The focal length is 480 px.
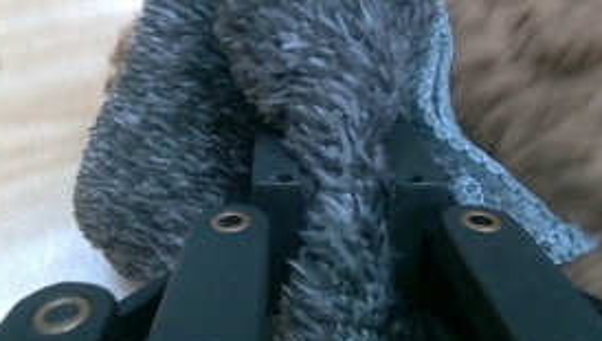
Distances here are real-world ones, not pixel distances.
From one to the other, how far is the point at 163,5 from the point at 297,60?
4.1 centimetres

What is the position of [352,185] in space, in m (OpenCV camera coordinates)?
(0.009, 0.003, 0.085)

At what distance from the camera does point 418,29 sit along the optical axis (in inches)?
3.95

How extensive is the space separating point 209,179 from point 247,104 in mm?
20

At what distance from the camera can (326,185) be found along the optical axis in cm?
8.5

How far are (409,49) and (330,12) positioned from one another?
0.020 m

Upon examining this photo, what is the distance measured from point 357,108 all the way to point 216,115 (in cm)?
3.7

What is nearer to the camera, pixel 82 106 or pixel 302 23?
pixel 302 23

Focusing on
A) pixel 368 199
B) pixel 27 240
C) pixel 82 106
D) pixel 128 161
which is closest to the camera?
pixel 368 199

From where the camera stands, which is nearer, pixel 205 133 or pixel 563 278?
pixel 563 278

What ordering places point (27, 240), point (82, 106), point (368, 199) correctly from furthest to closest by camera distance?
1. point (82, 106)
2. point (27, 240)
3. point (368, 199)

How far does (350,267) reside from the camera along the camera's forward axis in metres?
0.081

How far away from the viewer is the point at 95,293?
2.54 inches

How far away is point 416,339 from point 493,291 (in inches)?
1.03

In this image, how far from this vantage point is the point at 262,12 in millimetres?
92

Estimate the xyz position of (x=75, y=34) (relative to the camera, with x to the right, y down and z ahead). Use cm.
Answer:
(-8.9, -5.4, 18.6)

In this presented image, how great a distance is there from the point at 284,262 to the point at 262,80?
0.118 ft

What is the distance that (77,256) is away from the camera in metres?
0.151

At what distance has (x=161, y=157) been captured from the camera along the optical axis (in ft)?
0.356

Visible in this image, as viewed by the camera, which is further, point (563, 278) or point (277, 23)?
point (277, 23)

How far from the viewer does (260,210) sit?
0.084 meters

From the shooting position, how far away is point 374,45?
92 millimetres

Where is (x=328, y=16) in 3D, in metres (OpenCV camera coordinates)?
(0.005, -0.030, 0.091)
